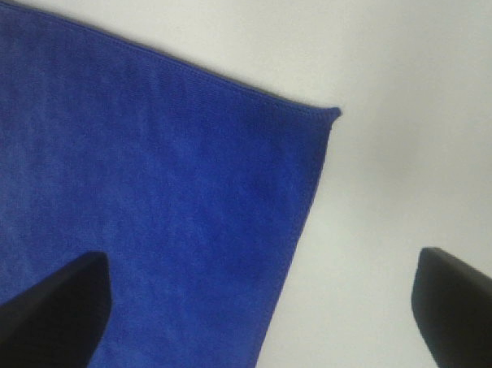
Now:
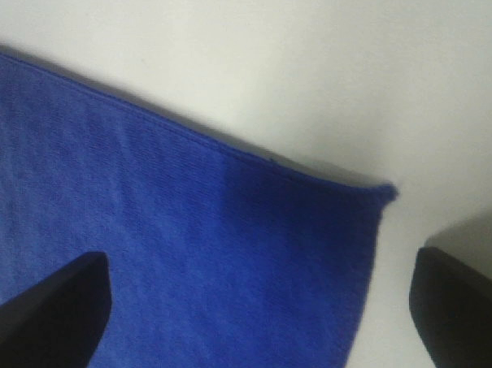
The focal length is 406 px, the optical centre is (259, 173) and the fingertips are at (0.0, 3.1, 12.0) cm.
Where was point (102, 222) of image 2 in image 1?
[127, 149]
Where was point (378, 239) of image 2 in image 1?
[328, 142]
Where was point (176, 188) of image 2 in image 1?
[193, 118]
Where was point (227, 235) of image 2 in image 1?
[228, 149]
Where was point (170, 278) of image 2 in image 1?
[180, 186]
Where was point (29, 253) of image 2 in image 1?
[51, 182]
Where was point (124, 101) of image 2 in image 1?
[160, 54]
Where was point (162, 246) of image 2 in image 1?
[176, 162]
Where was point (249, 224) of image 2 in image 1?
[245, 140]
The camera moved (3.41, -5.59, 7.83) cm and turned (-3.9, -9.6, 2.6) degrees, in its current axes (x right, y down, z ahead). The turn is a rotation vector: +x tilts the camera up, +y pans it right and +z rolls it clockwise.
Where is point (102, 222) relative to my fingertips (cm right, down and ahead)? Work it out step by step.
Same point in image 1: (127, 149)
Lens distortion: small
Corrected for the turn = (127, 149) rotated by (3.9, 9.6, -2.6) degrees = (197, 127)
Shift in x = 197 − 102 = 95 px
Pixels from centre = 197 − 259 = -62 px
Depth = (focal length × move right − pixels from centre × move ahead) ÷ shift = (406 × 3.41 − (-62) × 7.83) ÷ 95 = (1384.46 − (-485.46)) ÷ 95 = 1869.92 ÷ 95 = 19.7 cm
Right of the camera = (x − centre x) × depth ÷ focal length = (102 − 259) × 19.7 ÷ 406 = -7.6 cm
Down from the camera = (y − centre y) × depth ÷ focal length = (222 − 173) × 19.7 ÷ 406 = 2.4 cm
Offset = (right, down, depth) − fingertips = (-7.6, 2.4, 19.7) − (0.0, 3.1, 12.0) = (-7.6, -0.7, 7.7) cm
Between the fingers? no
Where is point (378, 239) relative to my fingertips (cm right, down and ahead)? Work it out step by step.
Same point in image 1: (328, 142)
Lens distortion: small
Corrected for the turn = (328, 142) rotated by (3.9, 9.6, -2.6) degrees = (399, 107)
Shift in y = 107 − 239 = -132 px
Pixels from centre = 107 − 173 = -66 px
Depth = (focal length × move down − pixels from centre × move ahead) ÷ shift = (406 × (-5.59) − (-66) × 7.83) ÷ (-132) = (-2269.54 − (-516.78)) ÷ (-132) = -1752.76 ÷ (-132) = 13.3 cm
Right of the camera = (x − centre x) × depth ÷ focal length = (378 − 259) × 13.3 ÷ 406 = 3.9 cm
Down from the camera = (y − centre y) × depth ÷ focal length = (239 − 173) × 13.3 ÷ 406 = 2.2 cm
Offset = (right, down, depth) − fingertips = (3.9, 2.2, 13.3) − (0.0, 3.1, 12.0) = (3.9, -0.9, 1.3) cm
Between the fingers? maybe
